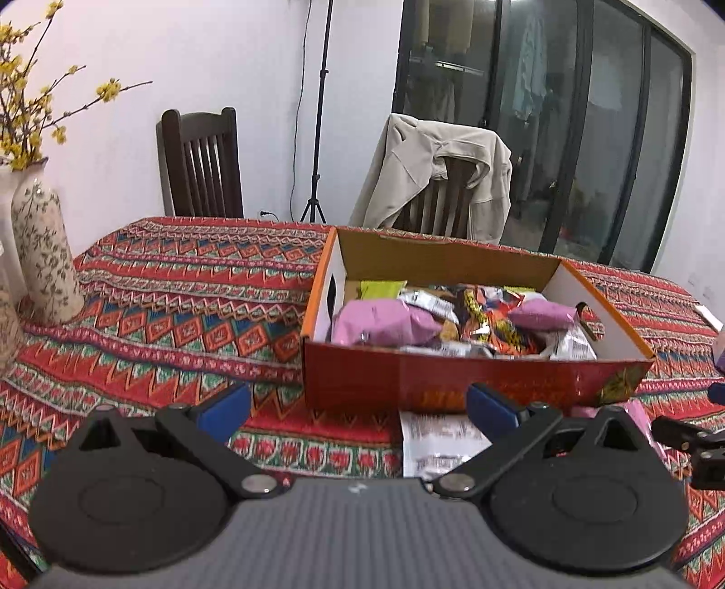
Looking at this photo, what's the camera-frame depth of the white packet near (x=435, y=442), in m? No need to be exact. 0.23 m.
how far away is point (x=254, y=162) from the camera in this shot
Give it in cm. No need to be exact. 124 cm.
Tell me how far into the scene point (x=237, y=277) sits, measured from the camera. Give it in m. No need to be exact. 0.42 m.
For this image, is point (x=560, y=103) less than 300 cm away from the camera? Yep.
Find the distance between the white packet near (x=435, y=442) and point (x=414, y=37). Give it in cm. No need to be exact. 216 cm.
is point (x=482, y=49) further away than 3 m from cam Nope.
